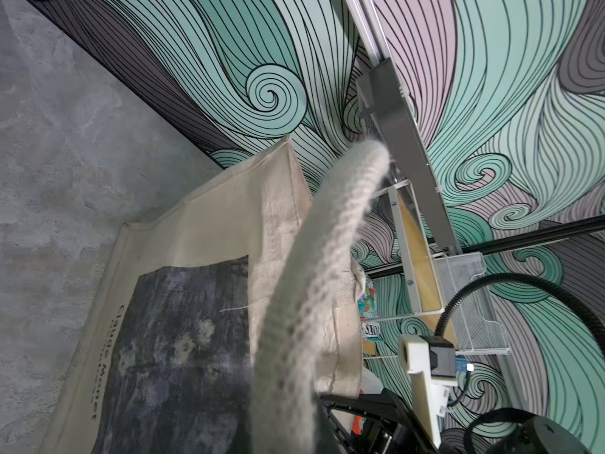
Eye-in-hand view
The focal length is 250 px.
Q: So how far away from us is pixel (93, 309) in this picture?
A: 30.3 cm.
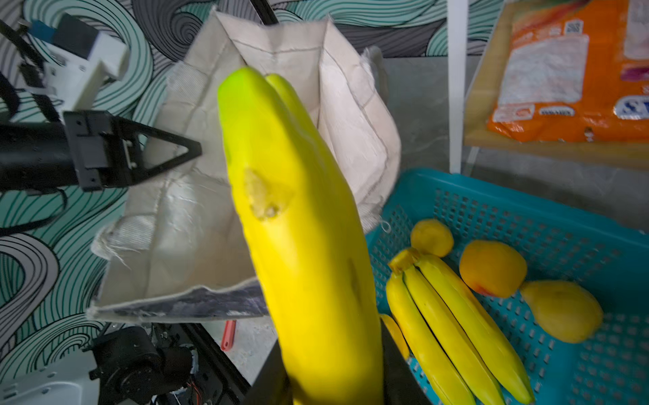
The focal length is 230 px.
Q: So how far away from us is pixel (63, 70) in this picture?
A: 20.1 cm.
